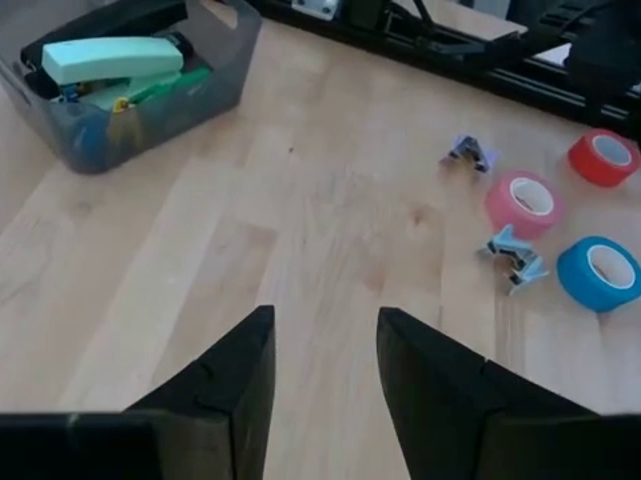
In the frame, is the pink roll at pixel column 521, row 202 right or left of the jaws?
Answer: Right
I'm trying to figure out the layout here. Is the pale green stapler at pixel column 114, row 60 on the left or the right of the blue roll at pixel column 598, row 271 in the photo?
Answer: Left
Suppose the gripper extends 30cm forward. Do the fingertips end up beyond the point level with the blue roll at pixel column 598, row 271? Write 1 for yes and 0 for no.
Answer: 1
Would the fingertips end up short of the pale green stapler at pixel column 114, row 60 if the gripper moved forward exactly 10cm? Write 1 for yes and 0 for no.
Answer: 1
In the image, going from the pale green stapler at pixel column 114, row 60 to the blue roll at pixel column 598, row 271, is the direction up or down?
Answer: Down
